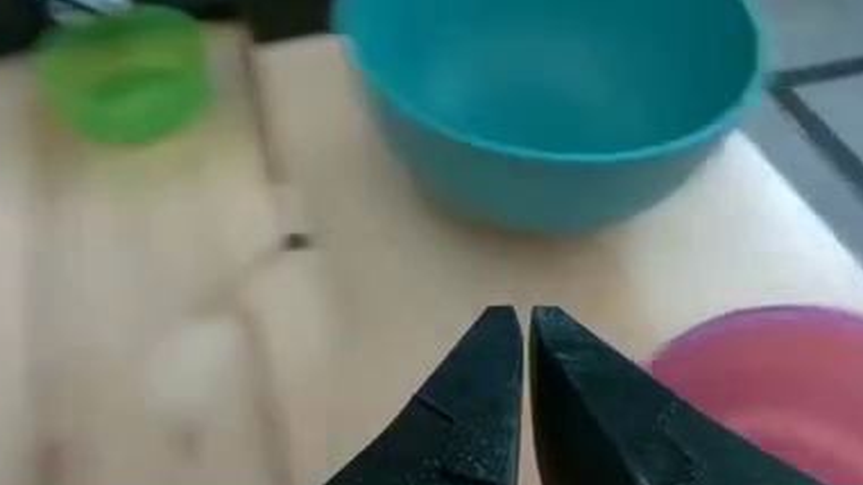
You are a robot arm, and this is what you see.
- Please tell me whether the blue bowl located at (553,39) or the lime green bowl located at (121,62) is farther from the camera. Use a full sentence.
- Comparing how far the blue bowl located at (553,39) and the lime green bowl located at (121,62) are from the camera, the farther is the lime green bowl.
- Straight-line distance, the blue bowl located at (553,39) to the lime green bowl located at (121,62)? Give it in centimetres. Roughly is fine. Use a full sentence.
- The distance separating the blue bowl located at (553,39) and the lime green bowl located at (121,62) is roughly 39 cm.
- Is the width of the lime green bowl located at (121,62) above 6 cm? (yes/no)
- yes
